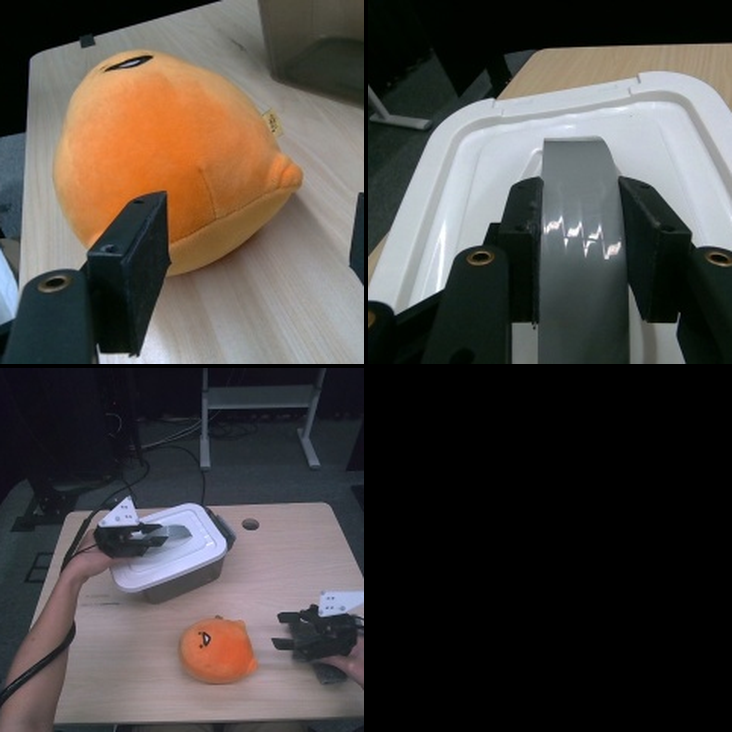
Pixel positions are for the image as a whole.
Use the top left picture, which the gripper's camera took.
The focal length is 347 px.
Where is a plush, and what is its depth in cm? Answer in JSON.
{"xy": [161, 135], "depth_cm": 15.6}
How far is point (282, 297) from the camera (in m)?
0.192
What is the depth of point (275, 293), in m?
0.195
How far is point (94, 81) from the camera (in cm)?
18.2
